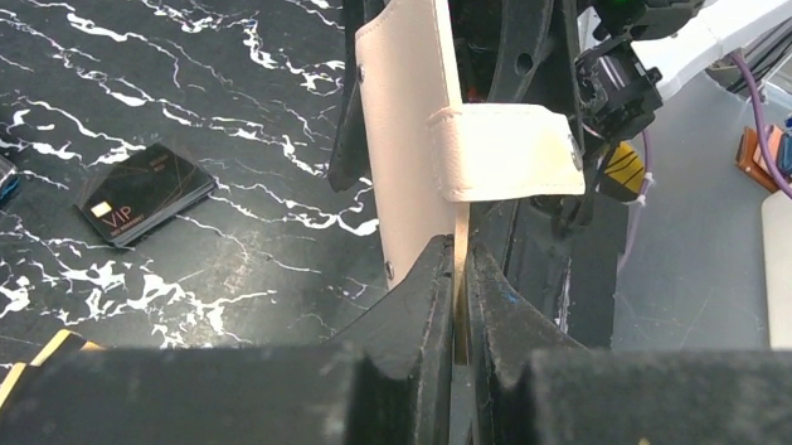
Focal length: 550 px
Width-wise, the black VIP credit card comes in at 5.8 centimetres.
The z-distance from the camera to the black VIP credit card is 42.8 centimetres.
